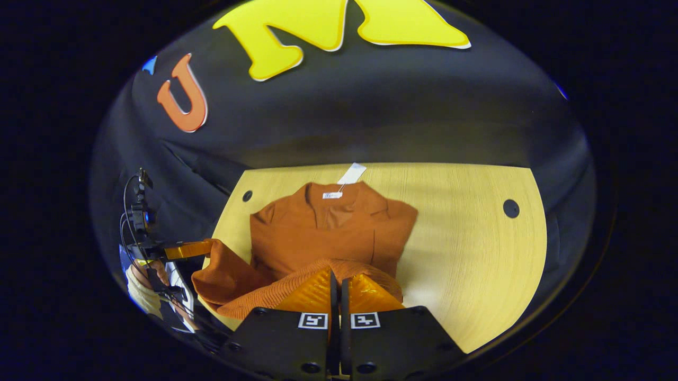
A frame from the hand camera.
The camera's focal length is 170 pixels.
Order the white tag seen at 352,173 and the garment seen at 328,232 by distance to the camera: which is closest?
The garment.

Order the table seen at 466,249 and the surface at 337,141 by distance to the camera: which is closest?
The table seen at 466,249.

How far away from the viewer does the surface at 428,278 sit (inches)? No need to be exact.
11 inches.

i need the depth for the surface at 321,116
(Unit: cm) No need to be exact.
30 centimeters.

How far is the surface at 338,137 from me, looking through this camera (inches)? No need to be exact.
15 inches.

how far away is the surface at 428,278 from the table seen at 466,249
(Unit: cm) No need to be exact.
11 centimeters.

